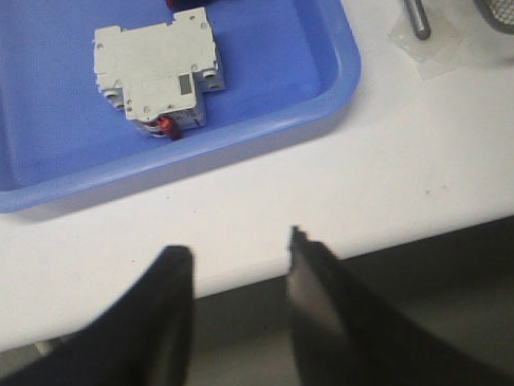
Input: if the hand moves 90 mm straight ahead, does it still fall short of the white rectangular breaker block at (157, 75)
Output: Yes
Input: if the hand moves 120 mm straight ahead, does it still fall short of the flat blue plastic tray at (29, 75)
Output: Yes
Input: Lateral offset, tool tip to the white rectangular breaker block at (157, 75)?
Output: Left by 0.048 m
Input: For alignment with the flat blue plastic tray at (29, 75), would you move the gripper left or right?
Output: Left
